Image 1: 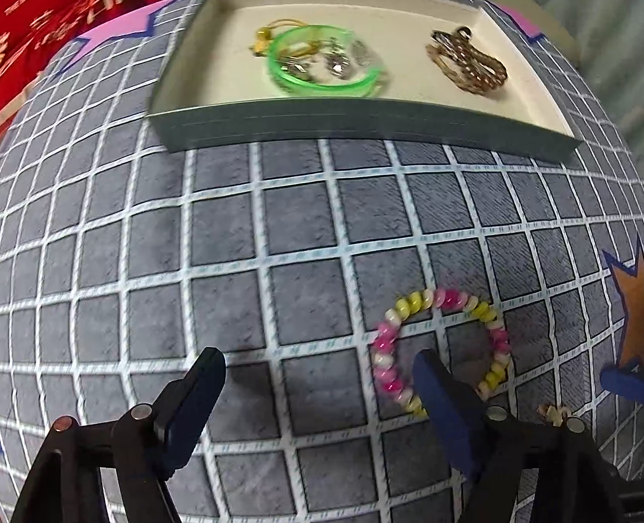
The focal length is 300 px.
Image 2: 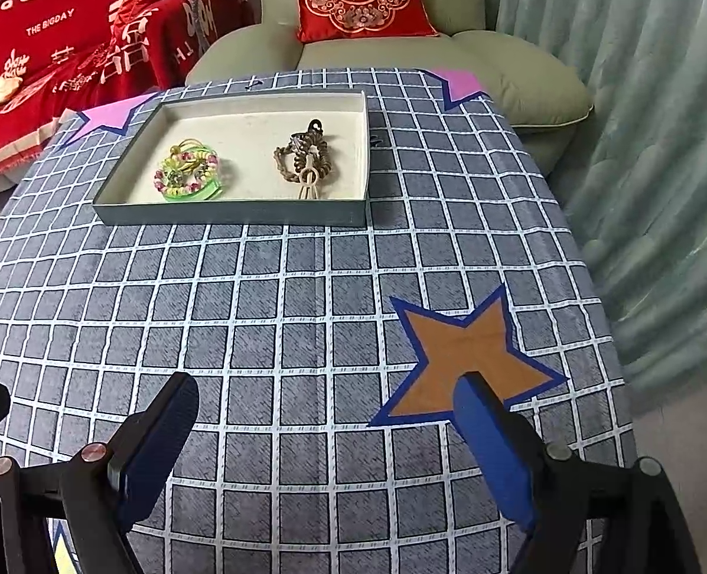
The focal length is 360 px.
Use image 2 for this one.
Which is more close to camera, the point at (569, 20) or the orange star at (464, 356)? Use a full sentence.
In the depth comparison of the point at (569, 20) and the orange star at (464, 356), the closer one is the orange star at (464, 356).
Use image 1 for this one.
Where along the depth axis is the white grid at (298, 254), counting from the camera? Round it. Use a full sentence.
The camera is separated from the white grid at (298, 254) by 14 cm.
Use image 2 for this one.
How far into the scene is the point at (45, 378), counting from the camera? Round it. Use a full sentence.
The point at (45, 378) appears at a camera distance of 24 cm.
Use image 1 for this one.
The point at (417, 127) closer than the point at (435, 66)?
Yes
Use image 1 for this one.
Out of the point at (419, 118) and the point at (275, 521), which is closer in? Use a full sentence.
For the point at (419, 118) versus the point at (275, 521), closer to the camera is the point at (275, 521).
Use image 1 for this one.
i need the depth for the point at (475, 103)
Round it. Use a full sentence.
The point at (475, 103) has a depth from the camera of 18 cm.
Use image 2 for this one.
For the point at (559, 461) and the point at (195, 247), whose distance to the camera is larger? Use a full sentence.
Of the point at (559, 461) and the point at (195, 247), the more remote from the camera is the point at (195, 247).
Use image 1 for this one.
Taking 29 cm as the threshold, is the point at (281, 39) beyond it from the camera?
No
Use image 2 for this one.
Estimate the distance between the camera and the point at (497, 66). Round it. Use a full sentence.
Measured from the camera, the point at (497, 66) is 73 cm away.
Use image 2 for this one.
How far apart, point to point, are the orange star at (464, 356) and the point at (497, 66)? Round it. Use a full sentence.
Between the orange star at (464, 356) and the point at (497, 66), the distance is 80 cm.
